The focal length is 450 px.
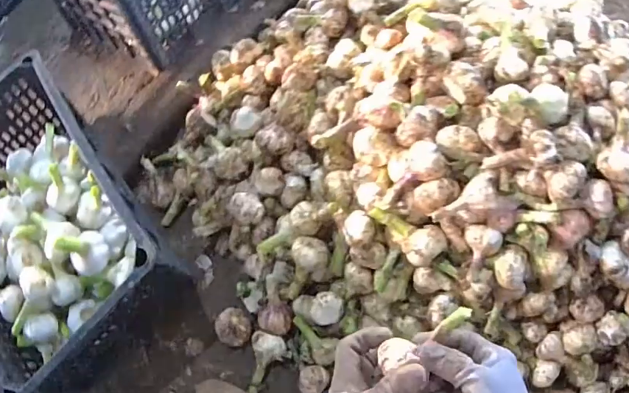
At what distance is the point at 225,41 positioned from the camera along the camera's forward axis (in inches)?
34.49

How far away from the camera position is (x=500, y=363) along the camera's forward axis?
34.1 centimetres

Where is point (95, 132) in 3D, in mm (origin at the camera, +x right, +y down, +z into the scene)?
(-419, -134, 785)

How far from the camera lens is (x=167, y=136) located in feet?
2.677

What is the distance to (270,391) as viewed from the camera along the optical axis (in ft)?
2.066

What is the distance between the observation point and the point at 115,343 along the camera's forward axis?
2.034 ft

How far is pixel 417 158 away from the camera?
535mm

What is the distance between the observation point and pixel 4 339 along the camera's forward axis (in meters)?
0.540

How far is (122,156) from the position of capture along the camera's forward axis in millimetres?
775

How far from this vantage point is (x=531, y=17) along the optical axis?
0.615 m
